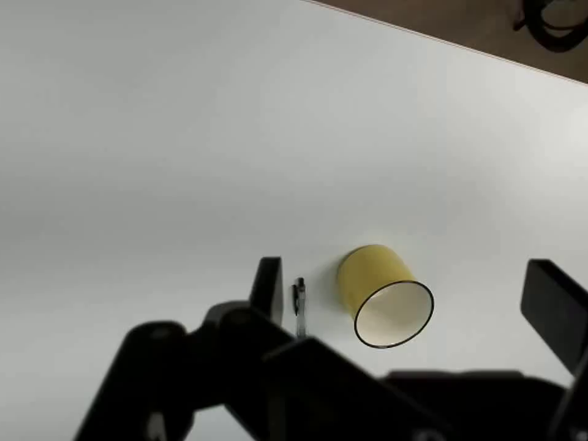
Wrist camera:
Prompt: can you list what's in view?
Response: yellow cup, pen, white surface, black gripper, black loop on the floor

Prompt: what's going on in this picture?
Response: a black gripper is hovering over a white surface with a yellow cup lying on its side and a pen next to it.

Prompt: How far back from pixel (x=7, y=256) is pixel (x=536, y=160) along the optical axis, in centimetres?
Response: around 8.8 centimetres

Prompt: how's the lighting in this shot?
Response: fairly dim and soft, a bit brighter at the right

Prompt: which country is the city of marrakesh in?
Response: marrakesh is in morocco.

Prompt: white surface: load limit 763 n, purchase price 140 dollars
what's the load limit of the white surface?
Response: the white surface's load limit is 763 n.

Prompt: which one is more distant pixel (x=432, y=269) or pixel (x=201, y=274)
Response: pixel (x=432, y=269)

